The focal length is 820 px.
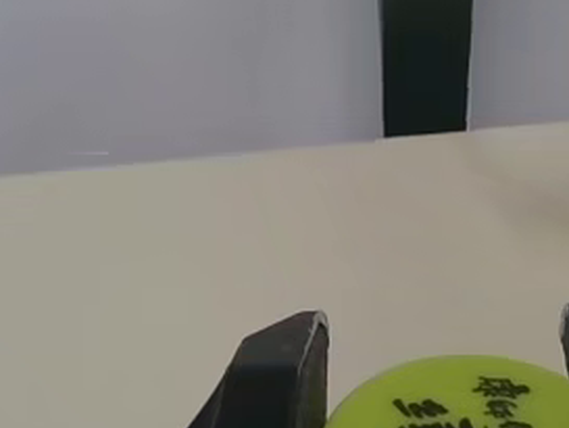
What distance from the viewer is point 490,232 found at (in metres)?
0.413

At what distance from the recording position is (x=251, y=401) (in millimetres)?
73

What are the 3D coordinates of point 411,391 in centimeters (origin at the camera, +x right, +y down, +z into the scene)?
(1.2, 1.7, 7.9)

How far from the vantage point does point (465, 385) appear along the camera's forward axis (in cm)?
7.9

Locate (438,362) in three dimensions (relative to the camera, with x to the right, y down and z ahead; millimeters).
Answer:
(16, 15, 83)

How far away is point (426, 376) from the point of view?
0.264 ft

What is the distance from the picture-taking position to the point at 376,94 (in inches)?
26.77

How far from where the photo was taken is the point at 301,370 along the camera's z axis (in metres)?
0.077

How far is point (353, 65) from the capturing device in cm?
66.5

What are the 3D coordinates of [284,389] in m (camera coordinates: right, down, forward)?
(0.000, 0.016, 0.074)

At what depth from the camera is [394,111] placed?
67.2 cm

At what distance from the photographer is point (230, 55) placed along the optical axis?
0.647 m
